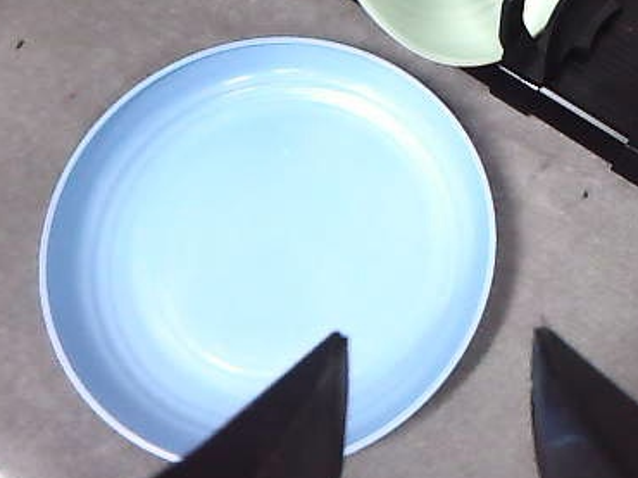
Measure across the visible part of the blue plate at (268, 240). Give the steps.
Physical span ≈ 19.7 cm
Edge pixels: (40, 255), (495, 238)
Span in the image = √((495 − 40)² + (255 − 238)²) = 455 px
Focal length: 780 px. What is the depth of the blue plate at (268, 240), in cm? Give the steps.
Depth = focal length × physical span / span in the image = 780 × 19.7 / 455 = 33.8 cm
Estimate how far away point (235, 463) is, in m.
0.08
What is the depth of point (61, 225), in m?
0.34
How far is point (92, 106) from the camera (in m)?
0.40
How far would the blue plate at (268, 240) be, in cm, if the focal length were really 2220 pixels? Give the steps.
Depth = focal length × physical span / span in the image = 2220 × 19.7 / 455 = 96.1 cm
